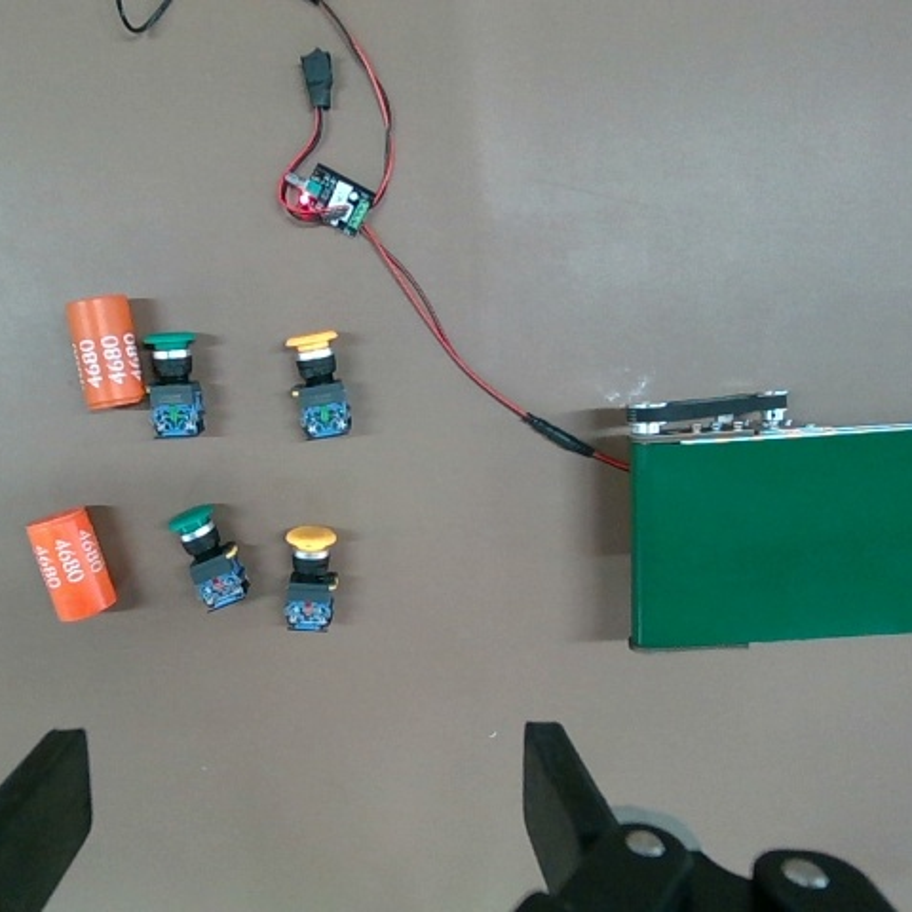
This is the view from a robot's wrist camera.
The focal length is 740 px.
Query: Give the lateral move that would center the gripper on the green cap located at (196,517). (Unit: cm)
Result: 11.5cm left
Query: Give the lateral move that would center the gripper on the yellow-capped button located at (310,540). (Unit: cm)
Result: 2.6cm left
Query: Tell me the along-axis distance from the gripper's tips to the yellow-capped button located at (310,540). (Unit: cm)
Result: approx. 40.3cm
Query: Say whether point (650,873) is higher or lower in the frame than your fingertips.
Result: lower
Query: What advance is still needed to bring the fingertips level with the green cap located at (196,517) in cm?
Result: approx. 40.7cm
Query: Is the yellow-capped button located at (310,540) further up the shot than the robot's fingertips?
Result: yes
